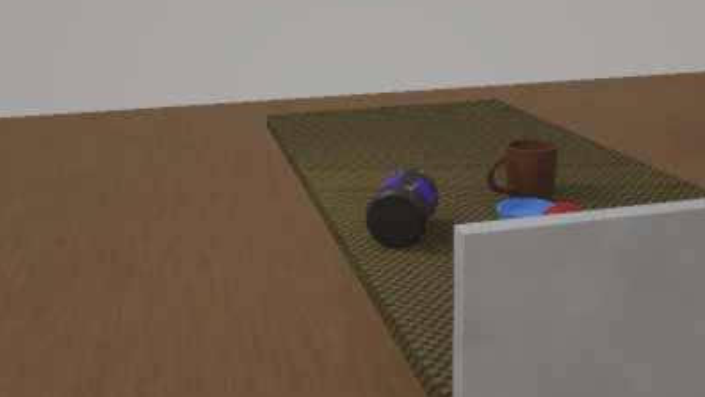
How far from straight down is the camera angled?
73°
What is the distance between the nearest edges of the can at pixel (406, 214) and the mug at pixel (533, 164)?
9.6 cm
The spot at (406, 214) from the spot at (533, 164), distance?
24.6 cm
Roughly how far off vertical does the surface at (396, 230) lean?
0°
